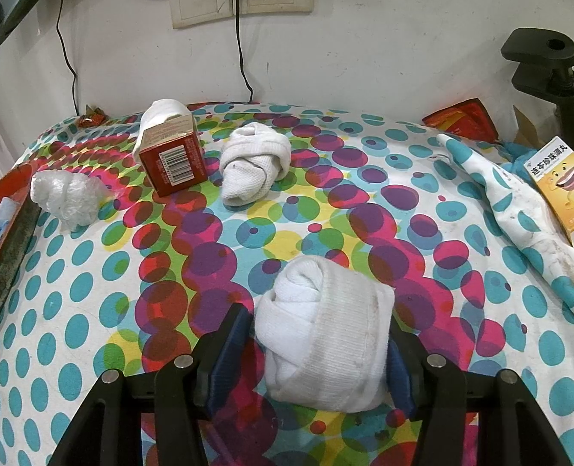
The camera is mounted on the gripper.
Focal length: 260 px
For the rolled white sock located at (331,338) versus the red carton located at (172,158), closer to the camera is the rolled white sock.
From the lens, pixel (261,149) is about 0.166 metres away.
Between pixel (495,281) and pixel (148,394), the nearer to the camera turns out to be pixel (148,394).
